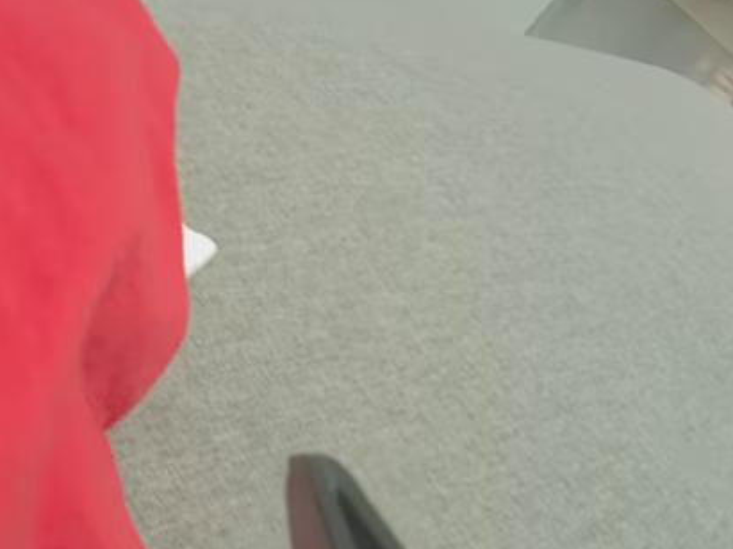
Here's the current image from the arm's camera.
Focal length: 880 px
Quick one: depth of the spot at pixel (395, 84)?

It's roughly 16.2 inches from the lens.

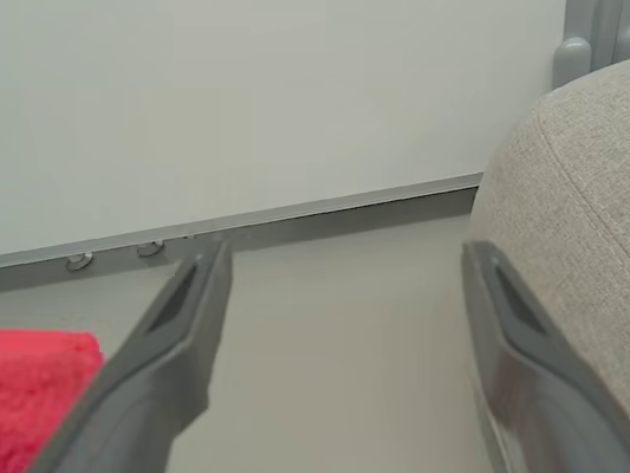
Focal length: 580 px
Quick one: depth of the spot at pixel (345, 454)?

It's roughly 21.9 inches from the lens.

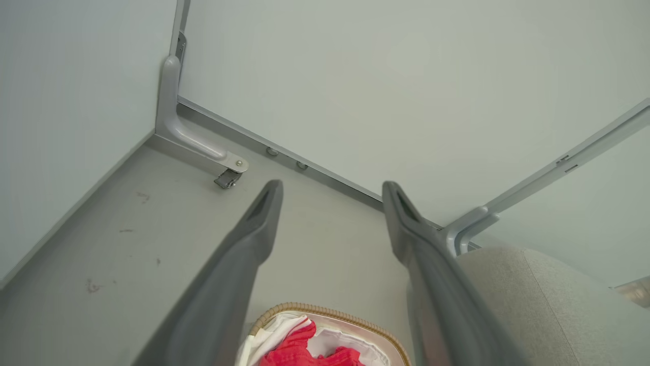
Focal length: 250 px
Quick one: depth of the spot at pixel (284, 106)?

It's roughly 23.7 inches from the lens.

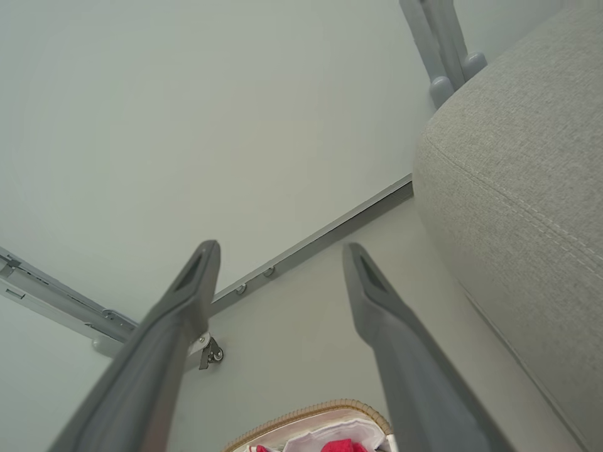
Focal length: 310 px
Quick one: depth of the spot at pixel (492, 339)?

It's roughly 19.2 inches from the lens.

